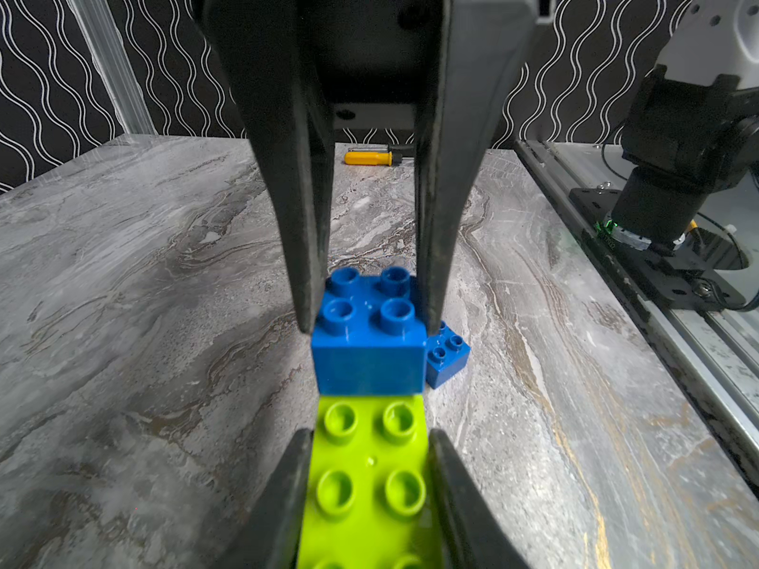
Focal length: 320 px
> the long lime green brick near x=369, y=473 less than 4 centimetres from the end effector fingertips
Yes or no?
yes
